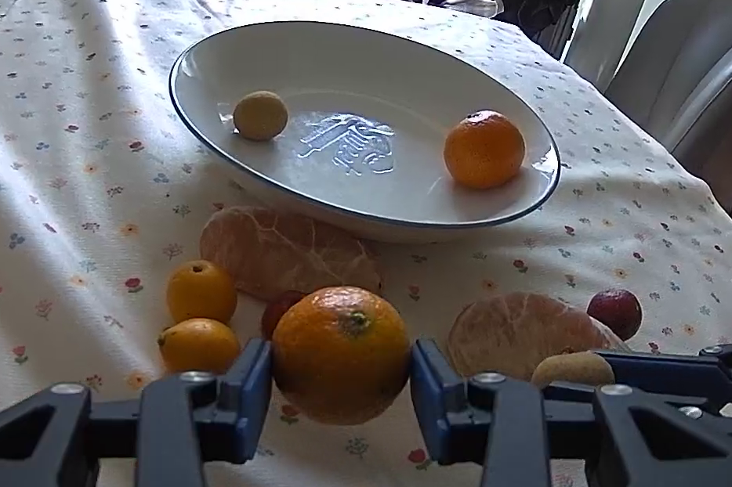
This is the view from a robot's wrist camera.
Question: The pale round fruit at (261, 113) width?
[A] 0.029 metres [B] 0.014 metres
Answer: [A] 0.029 metres

Question: Which has the larger distance to the camera, the orange at (339, 347) or the dark red fruit at (617, 308)?
[A] the orange [B] the dark red fruit
Answer: [B] the dark red fruit

Question: Please compare the white plate and the pale round fruit at (261, 113) and say which is nearer to the camera.
[A] the white plate [B] the pale round fruit
Answer: [B] the pale round fruit

